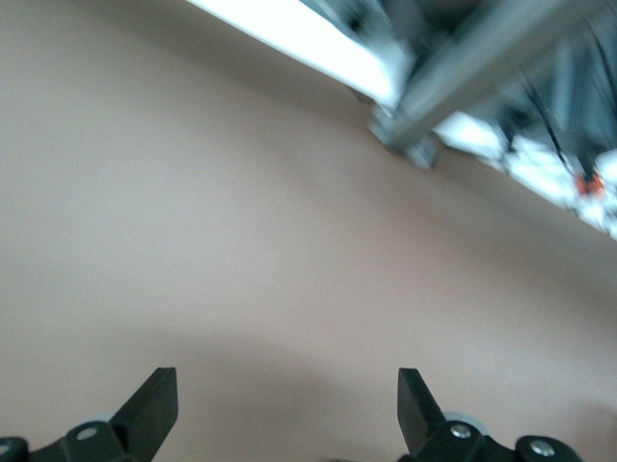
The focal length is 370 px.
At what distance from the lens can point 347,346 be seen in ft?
1.243

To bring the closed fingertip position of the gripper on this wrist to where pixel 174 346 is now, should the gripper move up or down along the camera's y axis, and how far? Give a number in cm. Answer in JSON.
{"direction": "down", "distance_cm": 4.1}

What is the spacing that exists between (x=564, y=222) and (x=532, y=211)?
0.156 ft

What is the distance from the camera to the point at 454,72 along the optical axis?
30.3cm

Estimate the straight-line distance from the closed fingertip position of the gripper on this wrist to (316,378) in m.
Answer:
0.220

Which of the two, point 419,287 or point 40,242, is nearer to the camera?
point 40,242

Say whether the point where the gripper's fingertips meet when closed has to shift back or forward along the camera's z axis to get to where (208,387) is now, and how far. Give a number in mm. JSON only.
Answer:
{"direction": "forward", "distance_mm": 182}

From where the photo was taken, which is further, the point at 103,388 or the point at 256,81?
the point at 256,81

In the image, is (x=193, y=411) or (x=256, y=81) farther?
(x=256, y=81)

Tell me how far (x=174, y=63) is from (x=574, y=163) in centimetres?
45.7

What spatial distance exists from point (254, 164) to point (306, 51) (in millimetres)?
134

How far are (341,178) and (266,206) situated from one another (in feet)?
0.283

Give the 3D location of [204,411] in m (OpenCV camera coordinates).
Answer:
(-0.099, 0.163, 0.344)

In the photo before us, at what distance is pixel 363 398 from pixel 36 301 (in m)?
0.317

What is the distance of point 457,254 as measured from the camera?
418 mm

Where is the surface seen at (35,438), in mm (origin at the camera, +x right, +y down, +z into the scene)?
(-232, 171, 313)

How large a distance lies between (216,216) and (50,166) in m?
0.155

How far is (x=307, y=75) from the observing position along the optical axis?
40.5cm

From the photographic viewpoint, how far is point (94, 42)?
361 mm

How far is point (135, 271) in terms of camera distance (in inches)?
13.59

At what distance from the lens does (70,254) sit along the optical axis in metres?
0.335

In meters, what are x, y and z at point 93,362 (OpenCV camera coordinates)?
(-0.194, 0.113, 0.329)

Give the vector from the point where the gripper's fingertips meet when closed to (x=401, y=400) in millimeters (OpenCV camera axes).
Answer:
(45, 2, -21)

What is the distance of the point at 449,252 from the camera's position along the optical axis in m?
0.416

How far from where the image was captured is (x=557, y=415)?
0.421 meters
